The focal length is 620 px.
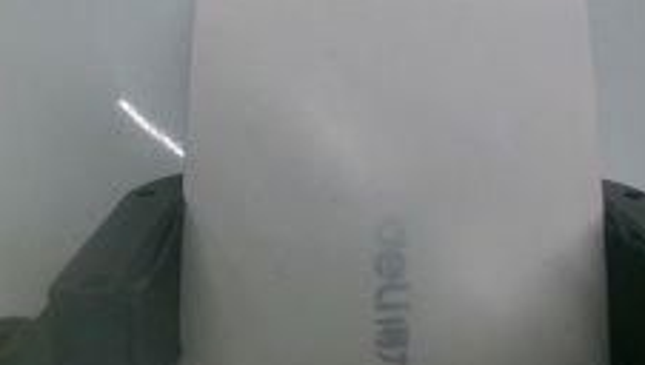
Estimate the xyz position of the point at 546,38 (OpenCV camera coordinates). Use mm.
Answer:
(32, -21, 89)

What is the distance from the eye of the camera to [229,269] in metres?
0.086

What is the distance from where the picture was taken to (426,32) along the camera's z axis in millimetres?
90

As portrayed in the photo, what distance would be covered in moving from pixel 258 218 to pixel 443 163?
2.7cm

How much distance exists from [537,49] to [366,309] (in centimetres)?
4.4

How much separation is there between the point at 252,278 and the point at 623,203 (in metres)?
0.053

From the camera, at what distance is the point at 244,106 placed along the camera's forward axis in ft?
0.291

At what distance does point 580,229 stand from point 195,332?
0.179 ft

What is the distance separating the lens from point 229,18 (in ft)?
0.302

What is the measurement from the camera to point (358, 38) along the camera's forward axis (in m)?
0.090

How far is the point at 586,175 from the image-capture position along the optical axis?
86 mm

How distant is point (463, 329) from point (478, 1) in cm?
4.7

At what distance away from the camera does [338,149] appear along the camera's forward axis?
0.086 m

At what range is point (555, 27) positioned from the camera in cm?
9.0

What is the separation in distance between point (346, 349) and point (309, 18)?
4.7 centimetres

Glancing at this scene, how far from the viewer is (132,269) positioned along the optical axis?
2.86 inches

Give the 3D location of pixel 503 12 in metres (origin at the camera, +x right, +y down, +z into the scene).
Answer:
(0.026, -0.025, 0.090)

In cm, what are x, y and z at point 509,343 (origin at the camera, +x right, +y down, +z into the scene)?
(2.5, 2.1, 8.2)
